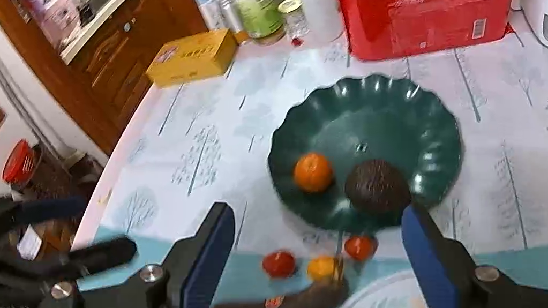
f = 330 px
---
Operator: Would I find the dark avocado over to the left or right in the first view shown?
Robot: Right
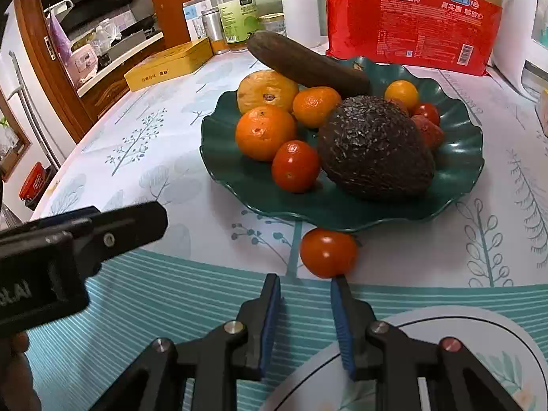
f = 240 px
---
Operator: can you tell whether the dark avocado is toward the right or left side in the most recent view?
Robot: Right
